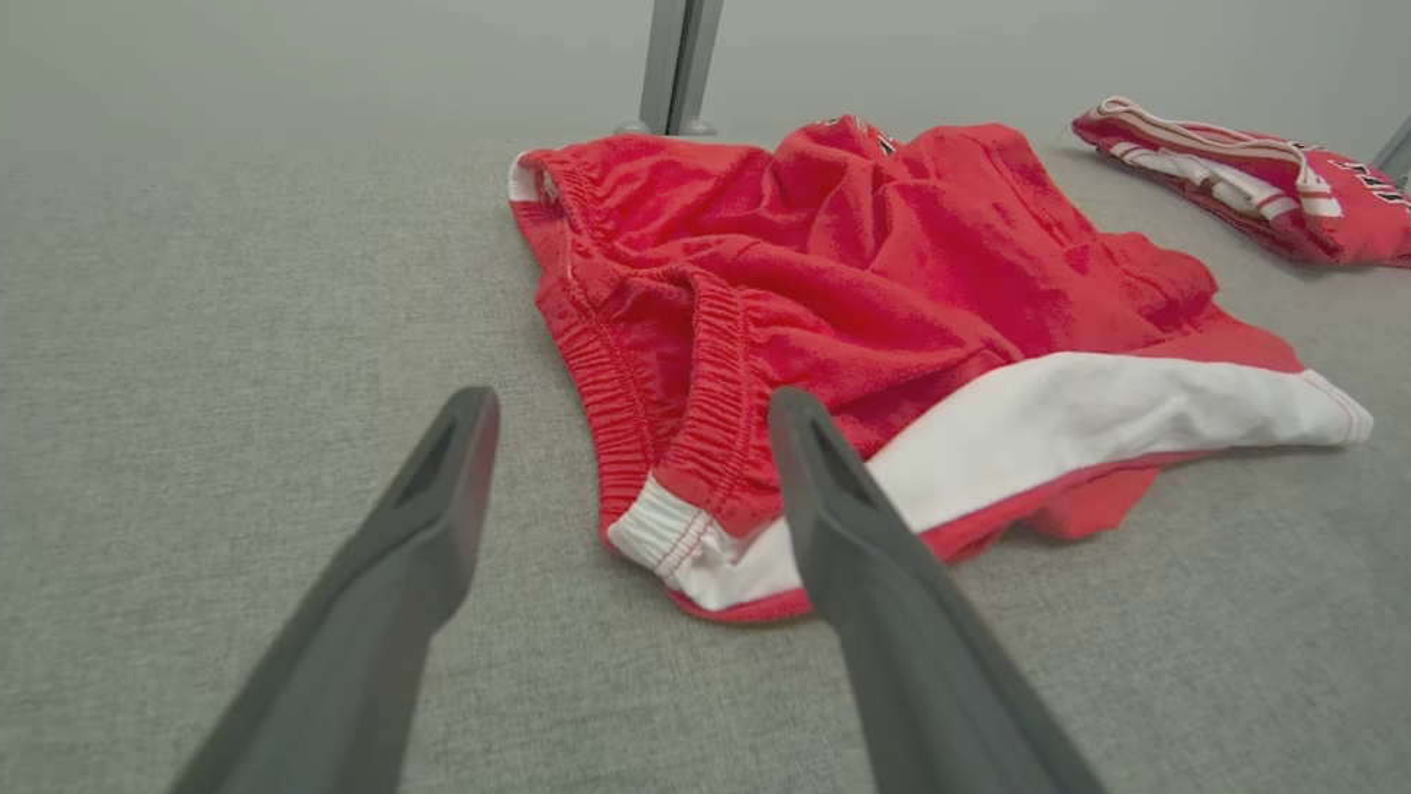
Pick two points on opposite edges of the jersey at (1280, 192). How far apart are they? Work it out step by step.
Actual size ≈ 5.7 cm
Edges: (1266, 244), (1294, 142)
Apparent size = √((1294 - 1266)² + (244 - 142)²) = 106 px
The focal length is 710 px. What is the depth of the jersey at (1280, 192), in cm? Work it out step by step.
Distance from the camera = focal length × actual size / apparent size = 710 × 5.7 / 106 = 38.2 cm
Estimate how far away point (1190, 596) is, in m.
0.201
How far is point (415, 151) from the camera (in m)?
0.362
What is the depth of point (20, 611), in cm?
15.7
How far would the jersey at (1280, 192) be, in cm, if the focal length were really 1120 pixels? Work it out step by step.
Distance from the camera = focal length × actual size / apparent size = 1120 × 5.7 / 106 = 60.2 cm
